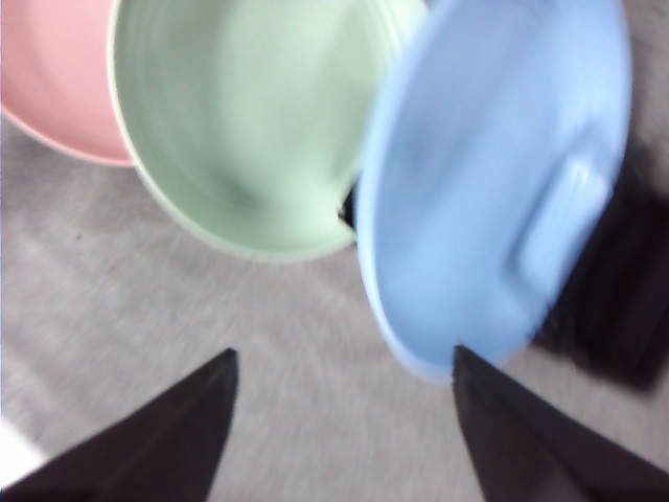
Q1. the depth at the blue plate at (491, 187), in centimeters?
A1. ~25.9 centimeters

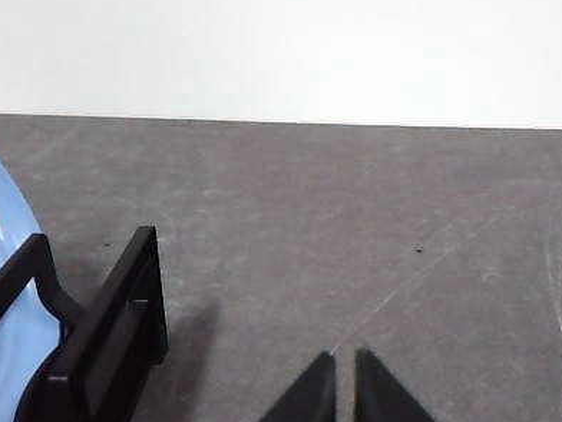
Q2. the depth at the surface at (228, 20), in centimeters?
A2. ~69.1 centimeters

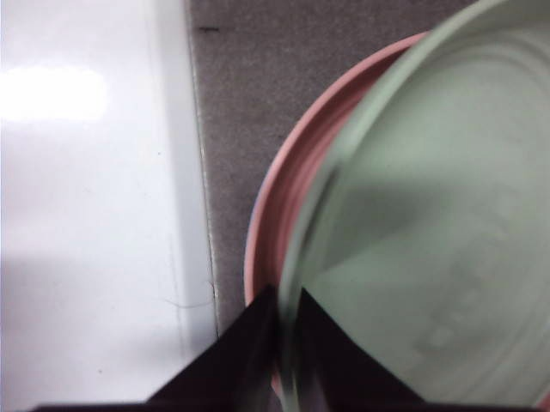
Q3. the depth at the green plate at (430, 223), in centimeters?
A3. ~15.2 centimeters

